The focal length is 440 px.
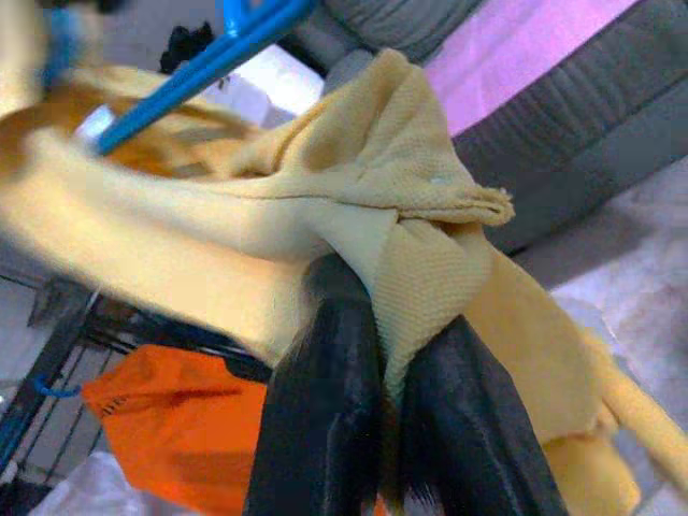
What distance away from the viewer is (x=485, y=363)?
0.197 ft

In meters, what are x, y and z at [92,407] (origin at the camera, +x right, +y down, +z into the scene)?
(-0.383, 0.231, 0.654)

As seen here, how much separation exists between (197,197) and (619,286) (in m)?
0.869

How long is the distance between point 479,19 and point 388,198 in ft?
3.094

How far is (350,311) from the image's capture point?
0.206ft

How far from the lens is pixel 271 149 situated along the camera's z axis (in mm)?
126

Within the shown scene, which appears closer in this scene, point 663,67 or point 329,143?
point 329,143

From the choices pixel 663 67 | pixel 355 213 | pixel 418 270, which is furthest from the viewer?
pixel 663 67

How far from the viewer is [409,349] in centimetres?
6.2

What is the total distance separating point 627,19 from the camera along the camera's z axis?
56.0 centimetres

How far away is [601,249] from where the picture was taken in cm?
85.1

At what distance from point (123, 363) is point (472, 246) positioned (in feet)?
2.769

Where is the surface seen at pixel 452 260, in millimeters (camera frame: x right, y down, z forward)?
(17, 1, 70)

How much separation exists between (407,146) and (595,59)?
0.653 metres

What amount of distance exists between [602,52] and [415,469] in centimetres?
70.4

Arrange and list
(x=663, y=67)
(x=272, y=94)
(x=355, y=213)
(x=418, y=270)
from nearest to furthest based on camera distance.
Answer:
(x=418, y=270) → (x=355, y=213) → (x=663, y=67) → (x=272, y=94)

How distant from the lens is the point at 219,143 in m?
0.187

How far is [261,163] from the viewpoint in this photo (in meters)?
0.129

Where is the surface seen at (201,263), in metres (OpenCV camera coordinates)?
(-0.043, 0.002, 0.129)

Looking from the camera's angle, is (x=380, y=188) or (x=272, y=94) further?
(x=272, y=94)

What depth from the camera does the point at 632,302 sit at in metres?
0.763

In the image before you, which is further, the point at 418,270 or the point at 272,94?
the point at 272,94
